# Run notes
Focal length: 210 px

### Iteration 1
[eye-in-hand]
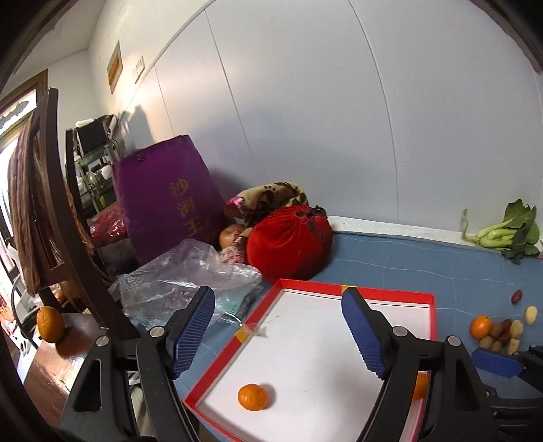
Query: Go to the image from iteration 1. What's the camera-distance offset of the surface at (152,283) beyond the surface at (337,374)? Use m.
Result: 0.133
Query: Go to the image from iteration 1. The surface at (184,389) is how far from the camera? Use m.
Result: 0.218

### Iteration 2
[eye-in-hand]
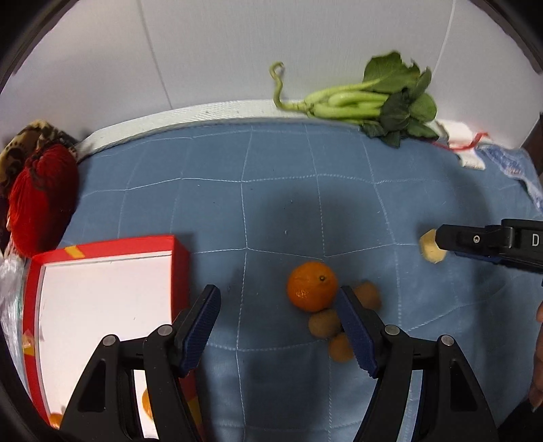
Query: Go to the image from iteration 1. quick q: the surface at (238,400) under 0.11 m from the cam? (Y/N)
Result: N.
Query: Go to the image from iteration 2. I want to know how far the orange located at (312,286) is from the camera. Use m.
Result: 0.125

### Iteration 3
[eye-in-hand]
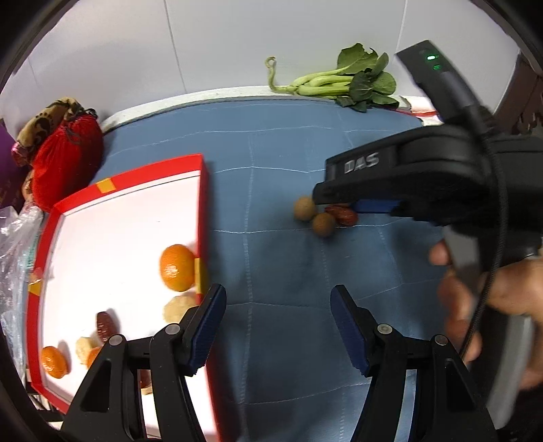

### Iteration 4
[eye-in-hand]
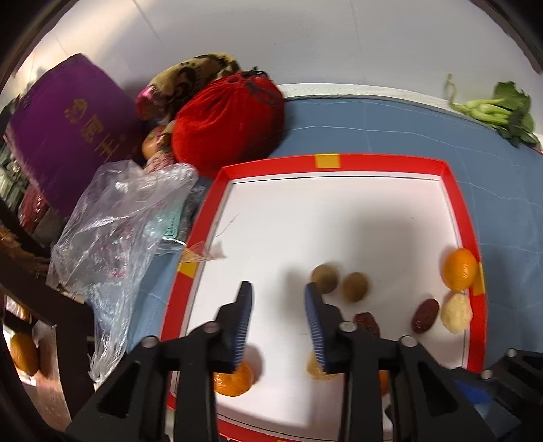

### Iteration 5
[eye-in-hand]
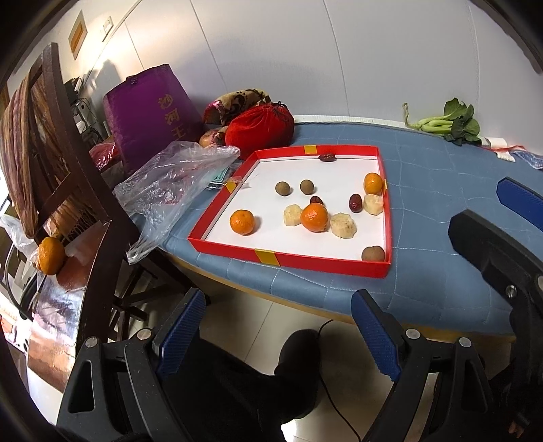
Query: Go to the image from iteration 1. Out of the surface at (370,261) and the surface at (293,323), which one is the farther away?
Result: surface at (370,261)
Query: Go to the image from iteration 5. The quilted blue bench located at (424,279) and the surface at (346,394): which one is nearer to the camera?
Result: quilted blue bench located at (424,279)
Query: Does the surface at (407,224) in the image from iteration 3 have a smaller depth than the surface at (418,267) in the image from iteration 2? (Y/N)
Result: N.
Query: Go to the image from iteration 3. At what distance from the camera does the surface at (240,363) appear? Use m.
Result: 0.123
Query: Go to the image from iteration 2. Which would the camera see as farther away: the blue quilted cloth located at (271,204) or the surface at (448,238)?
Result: blue quilted cloth located at (271,204)
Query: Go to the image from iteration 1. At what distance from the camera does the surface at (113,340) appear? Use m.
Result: 0.248
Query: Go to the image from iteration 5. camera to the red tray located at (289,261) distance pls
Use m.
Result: 0.229
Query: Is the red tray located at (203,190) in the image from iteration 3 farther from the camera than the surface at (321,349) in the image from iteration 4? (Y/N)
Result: Y.
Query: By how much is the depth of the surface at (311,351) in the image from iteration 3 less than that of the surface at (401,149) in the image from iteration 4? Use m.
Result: 0.073
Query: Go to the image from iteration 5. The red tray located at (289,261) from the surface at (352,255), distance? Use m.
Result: 0.073
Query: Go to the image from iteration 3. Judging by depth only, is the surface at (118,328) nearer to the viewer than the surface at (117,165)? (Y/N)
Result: Y.
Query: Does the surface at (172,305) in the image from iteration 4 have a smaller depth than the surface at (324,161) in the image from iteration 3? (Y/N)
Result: Y.
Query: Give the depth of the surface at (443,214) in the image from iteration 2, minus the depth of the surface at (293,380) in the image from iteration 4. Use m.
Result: 0.035
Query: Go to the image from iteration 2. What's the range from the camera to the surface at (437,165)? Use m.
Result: 0.192
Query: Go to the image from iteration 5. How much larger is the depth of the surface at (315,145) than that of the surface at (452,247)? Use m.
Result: 0.185
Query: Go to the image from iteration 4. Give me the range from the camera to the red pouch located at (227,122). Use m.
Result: 0.209
